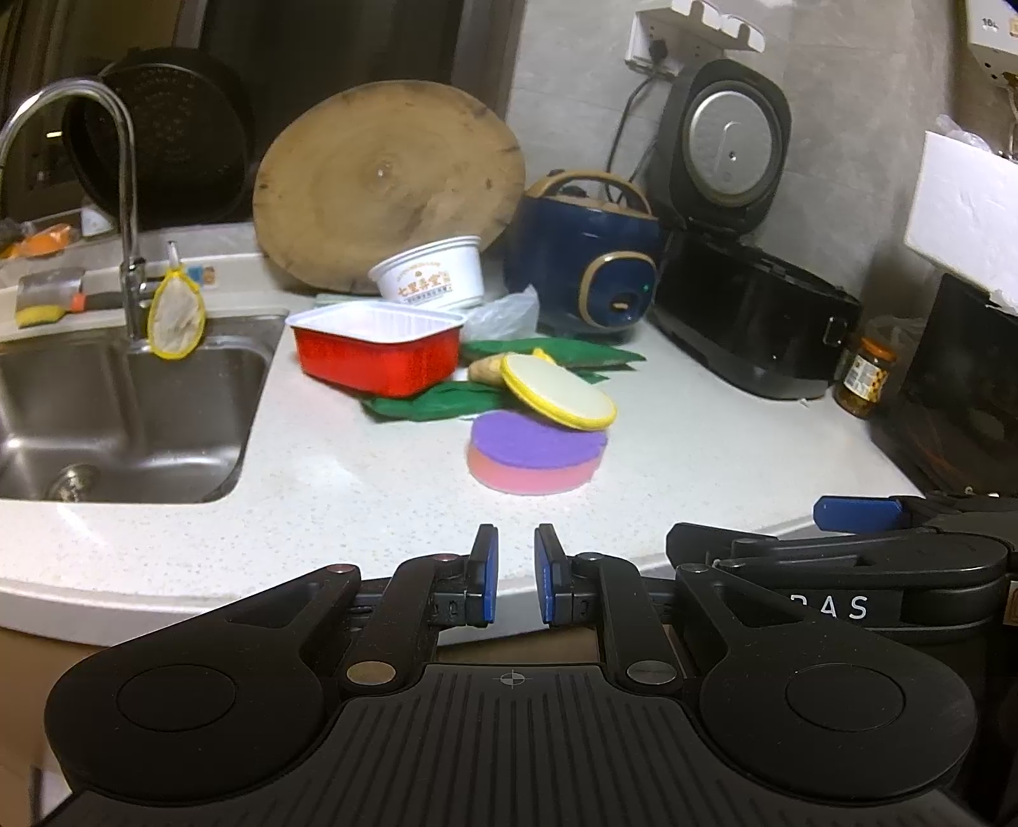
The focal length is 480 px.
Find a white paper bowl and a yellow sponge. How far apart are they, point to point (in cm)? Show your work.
White paper bowl: pixel (432, 278), depth ≈ 51.1 cm
Yellow sponge: pixel (557, 392), depth ≈ 40.0 cm
Offset across the image ≈ 18.4 cm
Depth offset = 51.1 - 40.0 = 11.1 cm
Total distance = √(offset across the image² + depth offset²) = √(18.4² + 11.1²) = 21.5 cm
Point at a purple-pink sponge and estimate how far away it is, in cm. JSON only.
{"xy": [535, 452], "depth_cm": 36.3}
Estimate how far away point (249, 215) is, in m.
0.61
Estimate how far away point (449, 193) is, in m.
0.62
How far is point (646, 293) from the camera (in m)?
0.59
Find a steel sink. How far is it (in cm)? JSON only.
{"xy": [114, 414], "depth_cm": 56.1}
